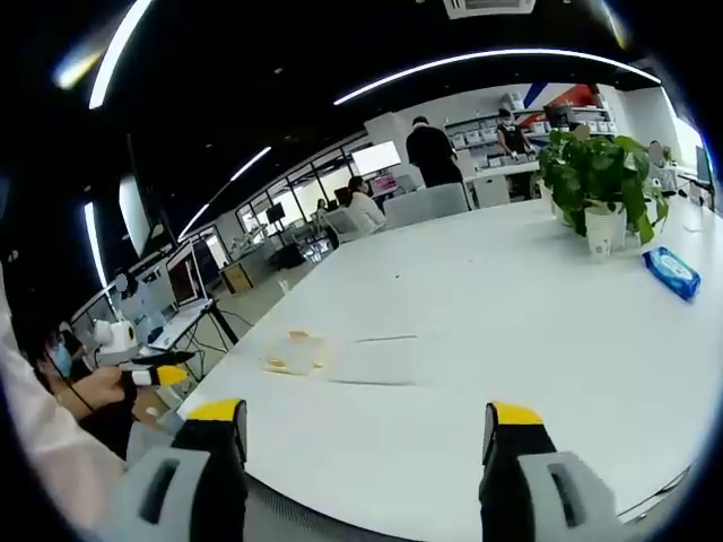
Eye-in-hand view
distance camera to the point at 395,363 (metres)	0.38
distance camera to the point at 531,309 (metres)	0.34
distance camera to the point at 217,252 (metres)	5.18
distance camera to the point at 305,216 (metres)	5.31
